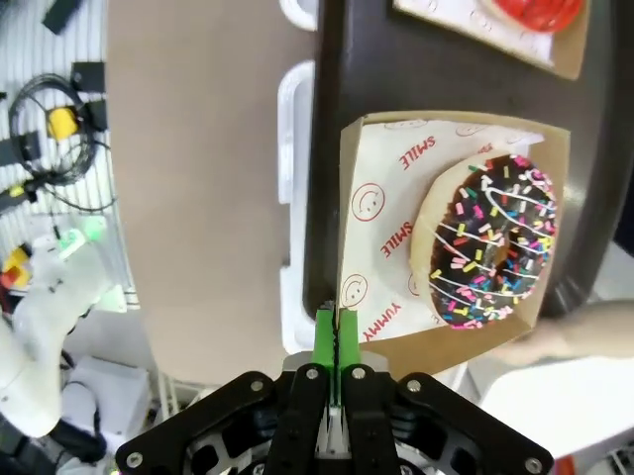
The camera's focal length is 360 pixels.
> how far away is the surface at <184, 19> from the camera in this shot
371mm
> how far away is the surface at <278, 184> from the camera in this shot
455mm
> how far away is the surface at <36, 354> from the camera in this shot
440mm
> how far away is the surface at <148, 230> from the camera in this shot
502mm
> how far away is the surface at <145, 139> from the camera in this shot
440mm
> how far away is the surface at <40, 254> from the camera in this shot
601mm
